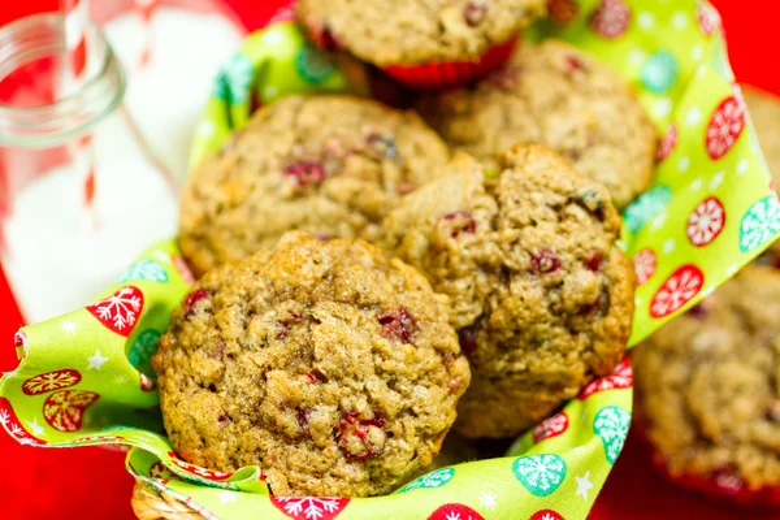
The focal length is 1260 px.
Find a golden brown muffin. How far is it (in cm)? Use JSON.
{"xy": [311, 368], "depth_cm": 30.7}
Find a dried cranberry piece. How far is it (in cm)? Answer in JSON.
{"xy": [362, 436], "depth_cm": 30.3}
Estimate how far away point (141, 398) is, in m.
0.332
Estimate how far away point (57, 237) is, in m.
0.392
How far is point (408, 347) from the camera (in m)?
0.308
